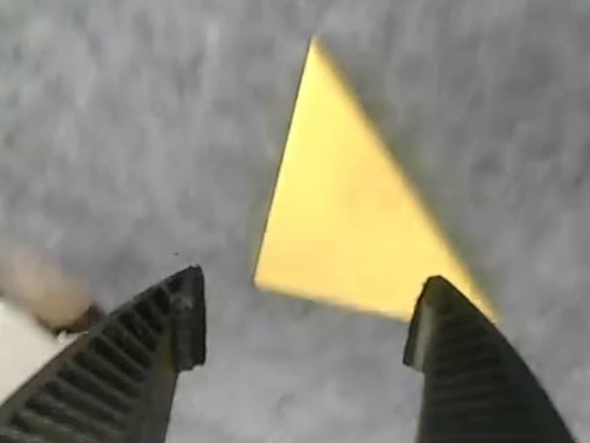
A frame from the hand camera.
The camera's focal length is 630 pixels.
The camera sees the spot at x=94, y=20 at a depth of 144 mm.
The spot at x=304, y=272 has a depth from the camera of 184 mm.
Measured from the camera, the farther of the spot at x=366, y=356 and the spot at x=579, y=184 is the spot at x=366, y=356.
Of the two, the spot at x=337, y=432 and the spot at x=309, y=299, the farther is the spot at x=337, y=432.
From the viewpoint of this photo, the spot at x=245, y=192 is 169 mm away.
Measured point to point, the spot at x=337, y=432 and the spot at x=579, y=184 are 116 mm apart.
